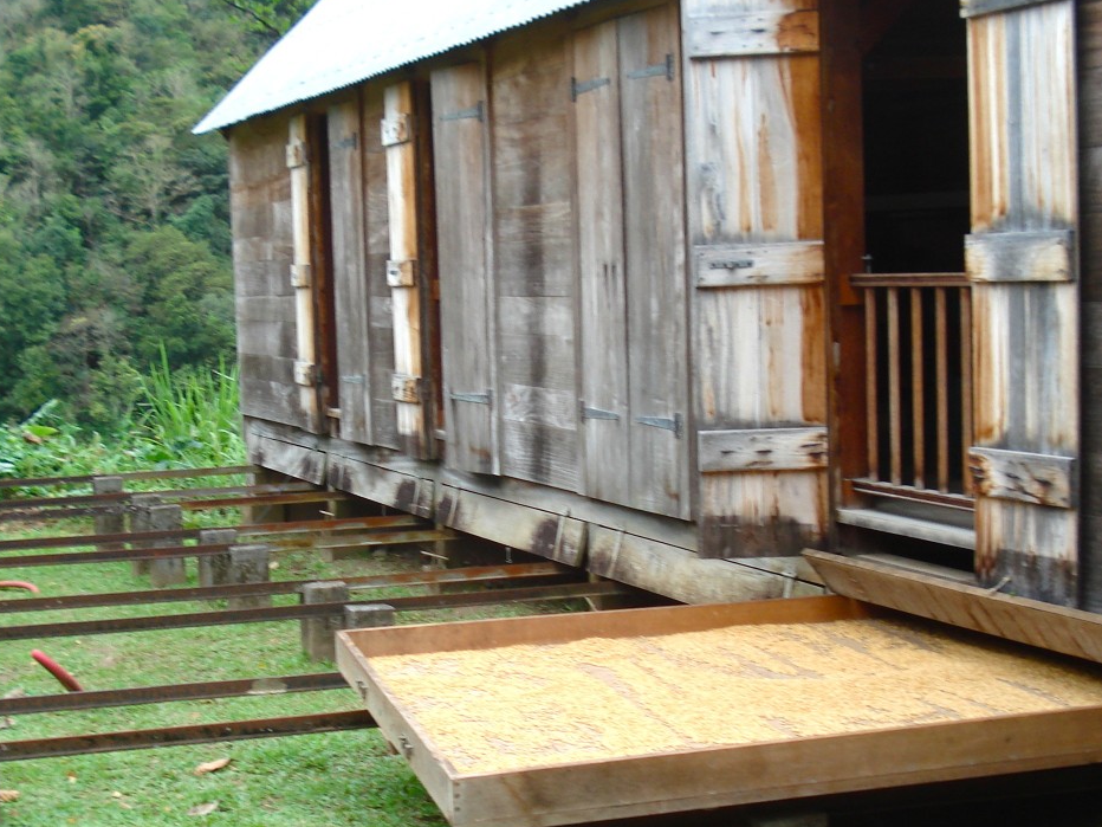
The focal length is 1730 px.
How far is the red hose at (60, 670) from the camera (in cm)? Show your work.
Edges: (34, 649), (79, 692)
Real span ≈ 26.0 cm
Span in the image = √((79 − 34)² + (692 − 649)²) = 62 px
Depth = focal length × real span ÷ span in the image = 1730 × 26.0 ÷ 62 = 725.5 cm
